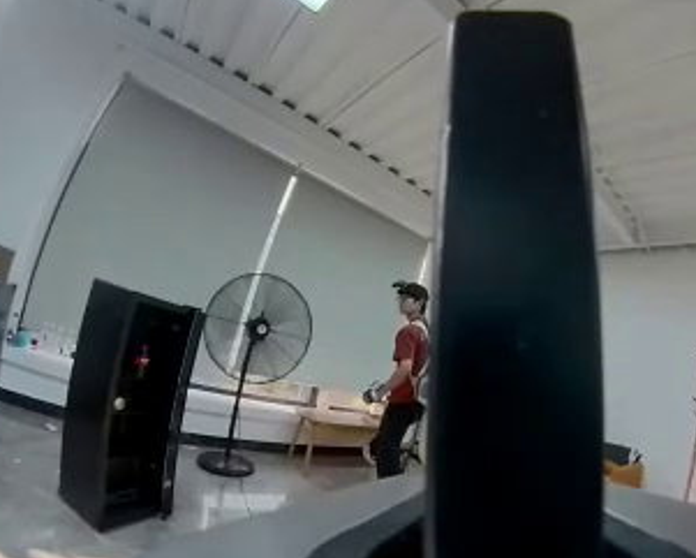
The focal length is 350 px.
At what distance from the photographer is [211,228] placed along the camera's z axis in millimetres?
3208

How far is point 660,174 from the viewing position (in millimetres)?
1926

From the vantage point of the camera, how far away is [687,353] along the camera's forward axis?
79.71 inches

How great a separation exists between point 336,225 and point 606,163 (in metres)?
2.648

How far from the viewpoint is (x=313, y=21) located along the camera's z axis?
6.932ft

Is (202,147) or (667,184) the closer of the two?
(667,184)

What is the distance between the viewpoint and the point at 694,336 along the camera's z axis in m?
2.003

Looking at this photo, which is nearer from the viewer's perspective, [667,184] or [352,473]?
[667,184]

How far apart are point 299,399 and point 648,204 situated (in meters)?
3.844

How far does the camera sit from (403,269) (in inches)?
159.85

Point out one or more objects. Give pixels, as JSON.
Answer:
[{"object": "black vertical bar", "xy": [514, 318]}]

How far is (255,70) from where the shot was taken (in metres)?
2.843

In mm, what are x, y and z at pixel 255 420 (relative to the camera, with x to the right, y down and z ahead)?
(-852, 1202, 3086)

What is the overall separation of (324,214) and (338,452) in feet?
7.848

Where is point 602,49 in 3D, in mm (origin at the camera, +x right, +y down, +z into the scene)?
(1266, -1316, 1359)

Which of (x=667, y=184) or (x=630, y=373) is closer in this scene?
(x=667, y=184)

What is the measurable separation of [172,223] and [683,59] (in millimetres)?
3789

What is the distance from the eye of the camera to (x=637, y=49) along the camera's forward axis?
123.0 centimetres
